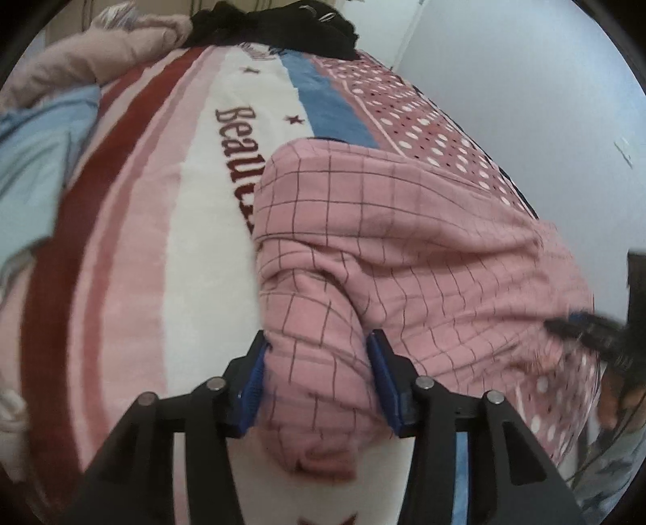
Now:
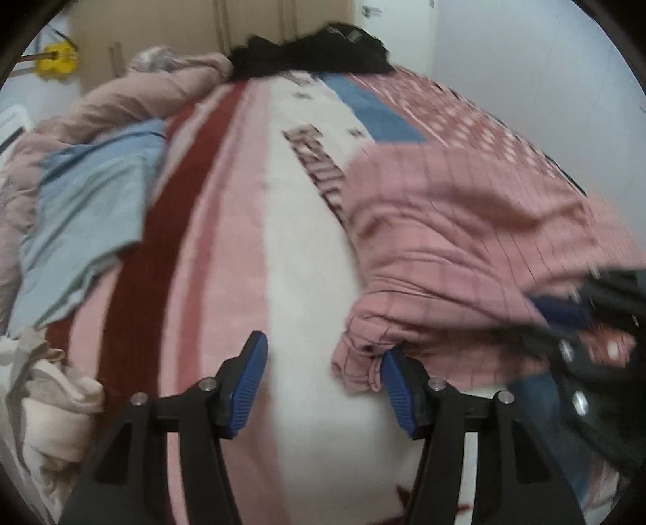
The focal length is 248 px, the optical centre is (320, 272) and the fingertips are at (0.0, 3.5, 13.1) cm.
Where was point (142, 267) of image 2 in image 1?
[51, 268]
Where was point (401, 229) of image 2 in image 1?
[308, 250]
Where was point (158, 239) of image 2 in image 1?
[67, 235]
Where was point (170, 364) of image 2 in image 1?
[75, 388]
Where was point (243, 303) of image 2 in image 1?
[137, 323]
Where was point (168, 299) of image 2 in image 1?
[71, 311]
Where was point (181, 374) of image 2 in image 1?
[86, 400]
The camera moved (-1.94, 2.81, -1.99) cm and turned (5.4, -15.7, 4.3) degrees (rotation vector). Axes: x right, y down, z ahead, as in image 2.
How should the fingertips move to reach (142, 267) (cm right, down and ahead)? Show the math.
Same point in image 1: (51, 268)
Lens distortion: too large to triangulate
Depth: about 17.4 cm
Right of the camera: about -15.5 cm
Down from the camera: about -0.4 cm
From the fingertips = (right, down, depth) - fingertips = (-15.5, -0.4, 17.4) - (0.0, 3.5, 13.1) = (-15.5, -3.9, 4.3) cm
Would the fingertips close on that exact spot? no
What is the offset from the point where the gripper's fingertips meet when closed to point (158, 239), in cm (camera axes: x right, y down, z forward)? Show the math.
Same point in image 1: (67, 235)
Lens distortion: noticeable, but triangulation still works here
With the camera's turn undone = (67, 235) rotated by (-5.4, 15.7, -4.3) degrees = (178, 277)
Parallax in y = 277 - 239 = 38 px
Pixels from centre = 277 - 272 = 5 px
Depth = (focal length * move down - pixels from centre * move ahead) / parallax = (248 * 2.81 - 5 * (-1.99)) / 38 = (696.88 - (-9.95)) / 38 = 706.83 / 38 = 18.6 cm
Right of the camera: about -14.5 cm
Down from the camera: about -2.9 cm
From the fingertips = (right, down, depth) - fingertips = (-14.5, -2.9, 18.6) - (0.0, 3.5, 13.1) = (-14.5, -6.4, 5.5) cm
Would the fingertips close on that exact spot? no
